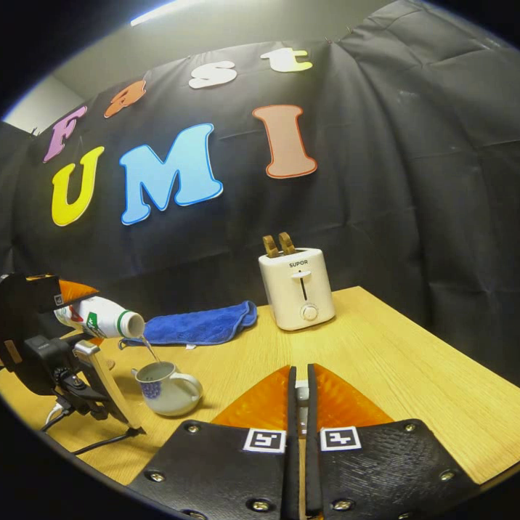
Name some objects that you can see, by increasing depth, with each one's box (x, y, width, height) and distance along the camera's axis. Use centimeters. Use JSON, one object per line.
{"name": "white ceramic mug", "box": [131, 362, 72, 54], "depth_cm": 19.7}
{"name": "white toaster", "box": [259, 248, 76, 82], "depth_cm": 43.8}
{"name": "blue towel", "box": [145, 301, 112, 44], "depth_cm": 47.2}
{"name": "blue letter M", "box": [120, 123, 103, 102], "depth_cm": 59.9}

